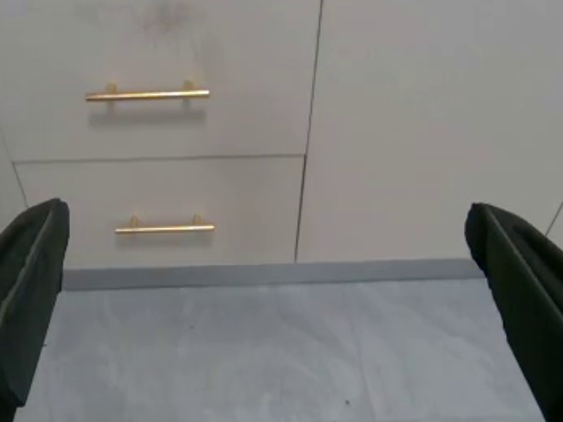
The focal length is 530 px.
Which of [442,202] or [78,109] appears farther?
[442,202]

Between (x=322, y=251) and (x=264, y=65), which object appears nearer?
(x=264, y=65)

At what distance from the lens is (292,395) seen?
83.4 cm

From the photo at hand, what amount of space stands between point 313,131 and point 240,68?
0.15 metres

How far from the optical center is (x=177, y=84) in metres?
0.70

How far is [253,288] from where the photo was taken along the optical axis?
974 millimetres

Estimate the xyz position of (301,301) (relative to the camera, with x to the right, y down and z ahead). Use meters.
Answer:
(0.034, 0.165, 0.958)

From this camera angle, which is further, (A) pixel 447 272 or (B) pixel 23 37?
(A) pixel 447 272

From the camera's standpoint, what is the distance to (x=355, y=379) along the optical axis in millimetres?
863

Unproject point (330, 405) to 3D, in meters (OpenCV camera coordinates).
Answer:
(0.076, 0.307, 0.830)

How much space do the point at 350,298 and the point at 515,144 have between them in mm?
373

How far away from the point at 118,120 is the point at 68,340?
1.322 feet

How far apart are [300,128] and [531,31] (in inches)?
12.86

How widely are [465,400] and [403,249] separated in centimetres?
27.5

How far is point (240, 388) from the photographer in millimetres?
832

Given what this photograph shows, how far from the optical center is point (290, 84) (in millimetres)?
726

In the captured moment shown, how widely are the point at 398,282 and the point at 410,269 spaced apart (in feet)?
0.11

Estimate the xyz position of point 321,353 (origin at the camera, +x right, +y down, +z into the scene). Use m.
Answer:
(0.064, 0.240, 0.888)

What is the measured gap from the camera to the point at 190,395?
32.15 inches

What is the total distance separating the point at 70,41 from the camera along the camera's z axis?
0.64m

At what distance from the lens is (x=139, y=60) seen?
26.44 inches
